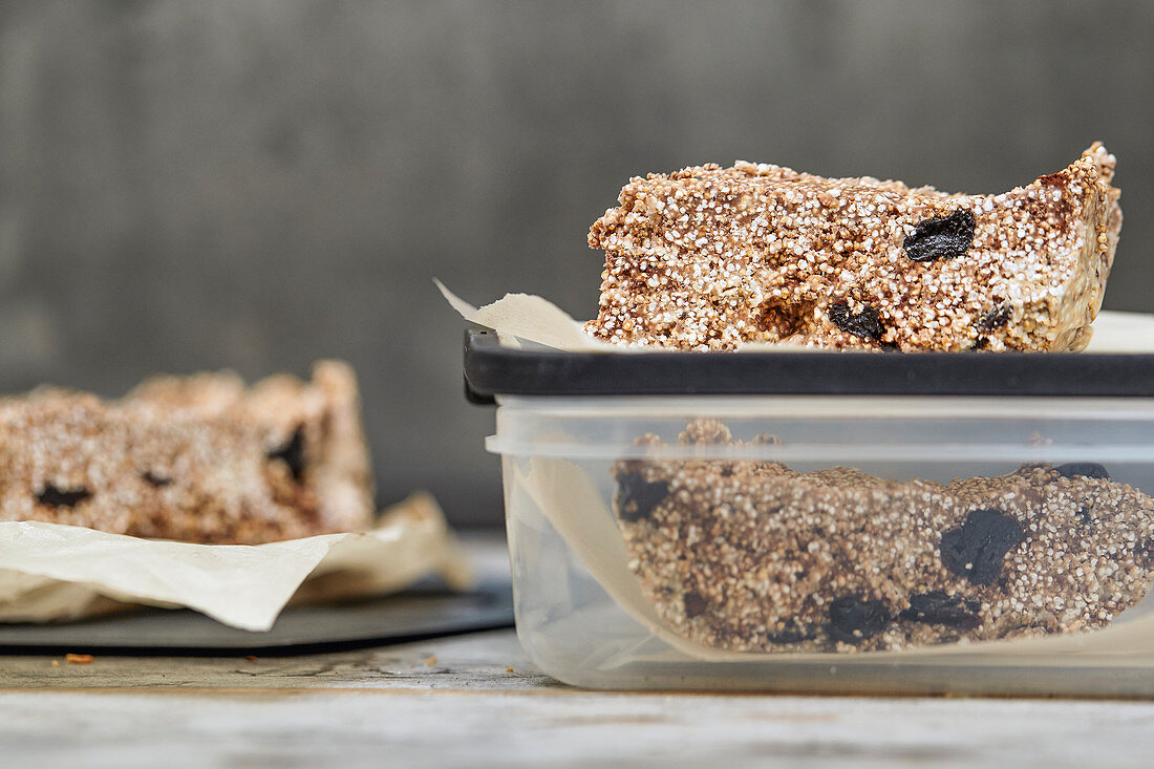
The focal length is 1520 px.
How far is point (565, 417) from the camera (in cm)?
29.3
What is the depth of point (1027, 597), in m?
0.29
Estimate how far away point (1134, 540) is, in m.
0.29
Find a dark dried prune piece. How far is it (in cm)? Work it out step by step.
Position in the image: (981, 546)
Edge pixels: (947, 569), (1016, 519)
Size in pixels = √((1016 − 947)² + (569 − 519)²) = 85 px
Actual size ≈ 1.6 cm
Distance from the camera = focal length × actual size / size in pixels = 1520 × 1.6 / 85 = 28.6 cm
